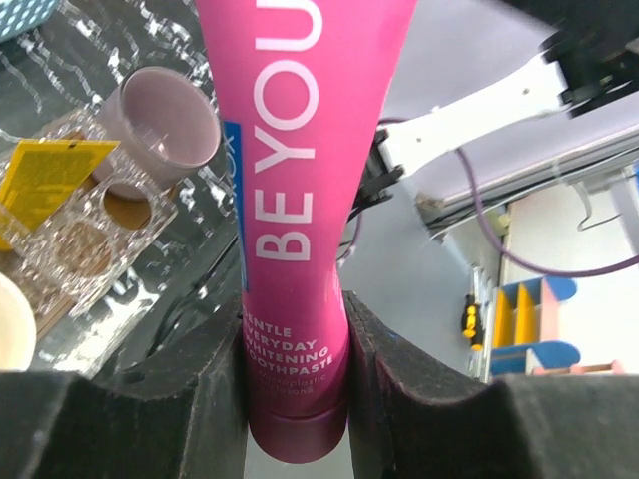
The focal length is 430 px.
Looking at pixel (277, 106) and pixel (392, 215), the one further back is pixel (392, 215).
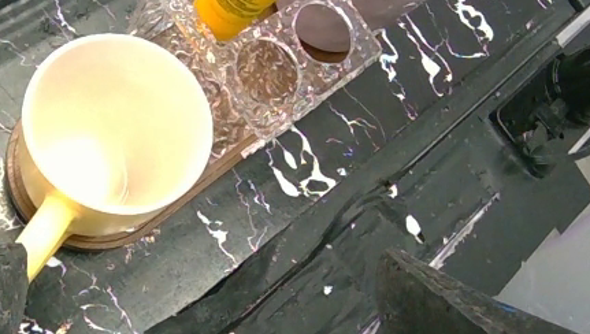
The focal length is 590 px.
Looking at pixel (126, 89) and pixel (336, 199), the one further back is pixel (336, 199).
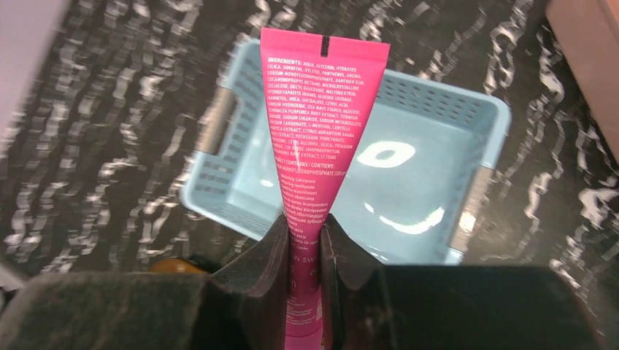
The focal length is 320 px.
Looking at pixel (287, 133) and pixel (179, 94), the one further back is pixel (179, 94).
